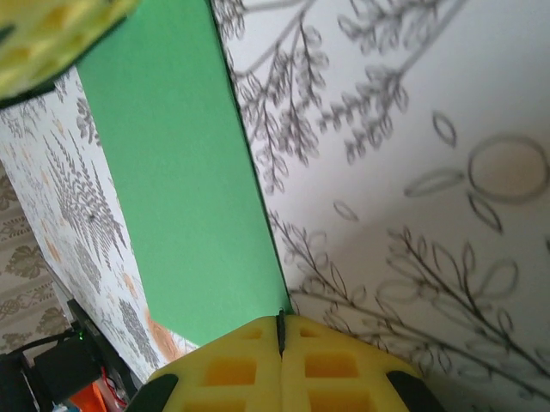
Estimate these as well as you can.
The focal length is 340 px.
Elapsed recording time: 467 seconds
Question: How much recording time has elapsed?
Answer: The elapsed recording time is 467 seconds.

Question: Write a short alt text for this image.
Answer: A robot gripper reaches toward a flat green piece on a surface printed with leaves and branches.

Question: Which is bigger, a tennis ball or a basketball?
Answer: A basketball

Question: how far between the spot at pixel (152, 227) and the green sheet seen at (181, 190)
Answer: approx. 41 mm

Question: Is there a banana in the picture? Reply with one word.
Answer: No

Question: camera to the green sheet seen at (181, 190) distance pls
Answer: approx. 110 mm

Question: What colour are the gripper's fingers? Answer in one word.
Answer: Yellow

